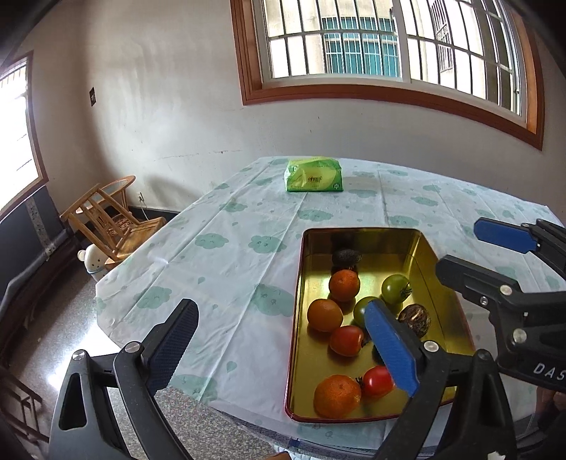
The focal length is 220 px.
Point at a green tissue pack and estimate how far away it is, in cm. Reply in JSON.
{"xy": [317, 173], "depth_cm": 48.1}
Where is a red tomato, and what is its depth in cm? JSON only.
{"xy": [346, 339], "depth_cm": 18.8}
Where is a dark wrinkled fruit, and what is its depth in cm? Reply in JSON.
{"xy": [415, 315], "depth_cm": 19.0}
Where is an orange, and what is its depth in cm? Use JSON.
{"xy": [339, 393], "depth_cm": 13.8}
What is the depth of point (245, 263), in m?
0.33
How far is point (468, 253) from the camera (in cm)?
28.1
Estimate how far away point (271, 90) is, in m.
0.83
